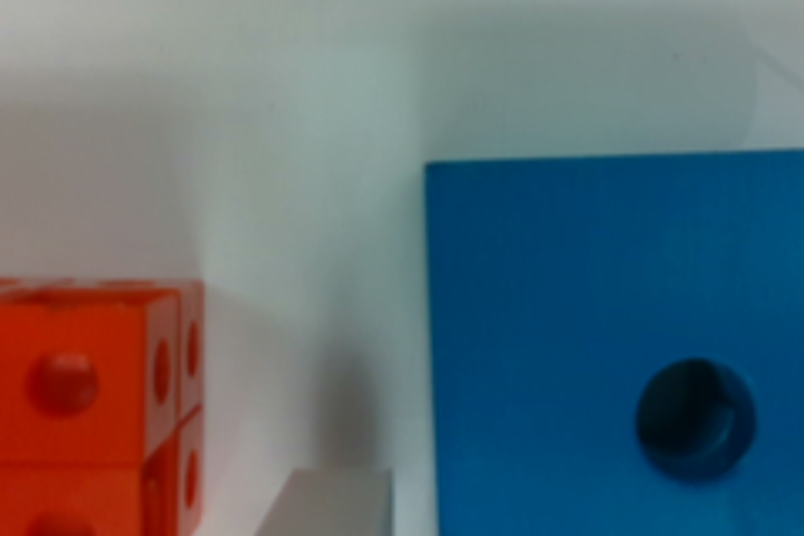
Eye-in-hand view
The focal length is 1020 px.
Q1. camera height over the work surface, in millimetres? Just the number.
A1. 156

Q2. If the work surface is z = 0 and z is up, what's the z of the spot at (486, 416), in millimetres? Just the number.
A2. 30

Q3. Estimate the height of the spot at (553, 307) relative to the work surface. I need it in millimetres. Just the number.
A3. 30

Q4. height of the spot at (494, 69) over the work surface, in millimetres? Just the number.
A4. 0

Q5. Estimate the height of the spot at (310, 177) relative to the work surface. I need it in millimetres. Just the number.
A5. 0

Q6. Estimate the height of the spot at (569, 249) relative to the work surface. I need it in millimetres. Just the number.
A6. 30

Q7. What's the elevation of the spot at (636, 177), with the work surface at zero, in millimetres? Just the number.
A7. 30

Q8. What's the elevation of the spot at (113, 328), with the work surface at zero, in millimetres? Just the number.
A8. 35

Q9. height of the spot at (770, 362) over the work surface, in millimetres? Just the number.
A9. 30

